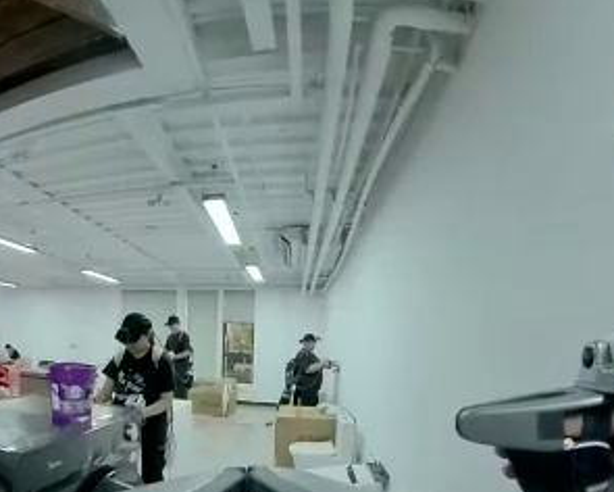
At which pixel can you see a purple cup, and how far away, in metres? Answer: (69, 392), 0.72m
